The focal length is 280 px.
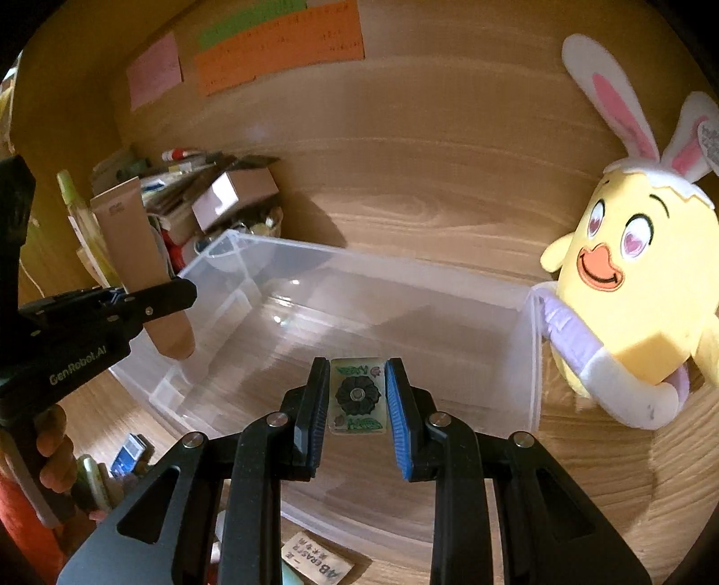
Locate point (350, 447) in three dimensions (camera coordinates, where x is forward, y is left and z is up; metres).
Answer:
(0.166, 0.003, -0.099)

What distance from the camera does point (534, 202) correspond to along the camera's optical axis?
0.207 m

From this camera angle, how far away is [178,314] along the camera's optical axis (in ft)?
0.493

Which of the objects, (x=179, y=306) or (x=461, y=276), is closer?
(x=179, y=306)

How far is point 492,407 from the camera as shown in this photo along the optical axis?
6.82 inches

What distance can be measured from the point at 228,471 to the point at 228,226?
264mm

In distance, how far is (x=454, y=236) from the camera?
0.268 m

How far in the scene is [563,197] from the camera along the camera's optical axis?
18.9 cm

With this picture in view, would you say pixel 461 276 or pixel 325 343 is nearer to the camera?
pixel 461 276

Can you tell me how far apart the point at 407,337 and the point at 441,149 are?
16.9 cm

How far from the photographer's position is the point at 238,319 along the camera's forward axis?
0.842 ft

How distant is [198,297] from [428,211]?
23.1 cm

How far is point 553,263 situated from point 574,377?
0.398 feet

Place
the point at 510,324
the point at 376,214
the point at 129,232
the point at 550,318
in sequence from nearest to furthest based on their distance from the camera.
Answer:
the point at 129,232 < the point at 550,318 < the point at 510,324 < the point at 376,214

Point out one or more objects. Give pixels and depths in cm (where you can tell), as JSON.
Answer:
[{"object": "small card", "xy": [358, 395], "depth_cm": 11.8}, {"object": "eraser", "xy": [314, 569]}, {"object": "clear plastic bin", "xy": [359, 256]}]

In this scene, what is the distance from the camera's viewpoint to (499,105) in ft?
0.533

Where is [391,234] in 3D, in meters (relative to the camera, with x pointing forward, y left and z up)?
(0.294, -0.040, 0.071)

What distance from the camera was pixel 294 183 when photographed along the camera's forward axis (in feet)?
0.953
